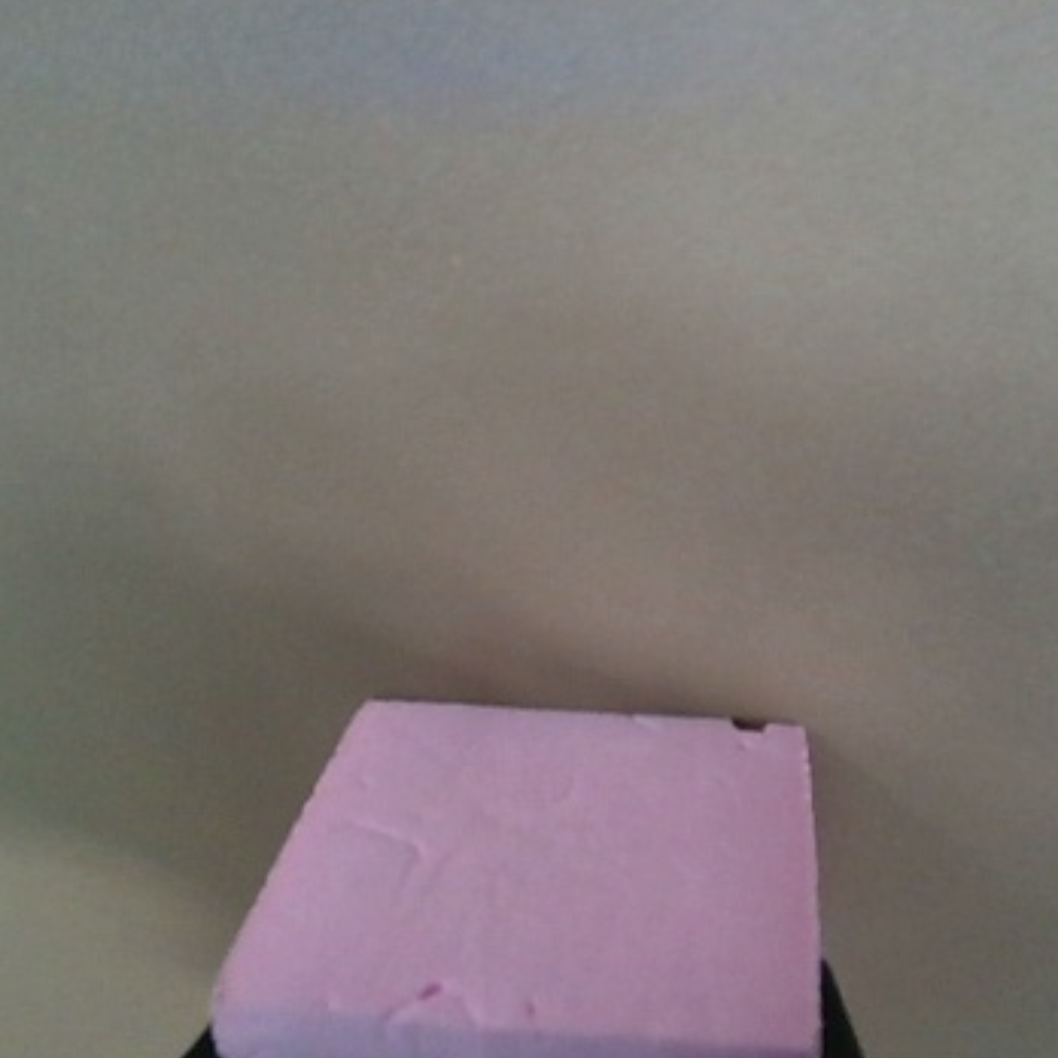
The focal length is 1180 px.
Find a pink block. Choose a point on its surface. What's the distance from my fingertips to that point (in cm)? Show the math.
Where the fingertips would meet: at (543, 1048), depth ≈ 16.4 cm
Pink block: at (518, 992), depth ≈ 12.0 cm
Forward = object depth - fingertip depth = 12.0 - 16.4 = -4.4 cm
Right of the fingertips ≈ 0.0 cm
Down from the fingertips ≈ -2.2 cm
Straight-line distance = √(forward² + right² + down²) = √((-4.4)² + 0.0² + (-2.2)²) = 4.9 cm
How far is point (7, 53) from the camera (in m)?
0.136
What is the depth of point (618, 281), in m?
0.138
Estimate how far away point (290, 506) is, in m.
0.157
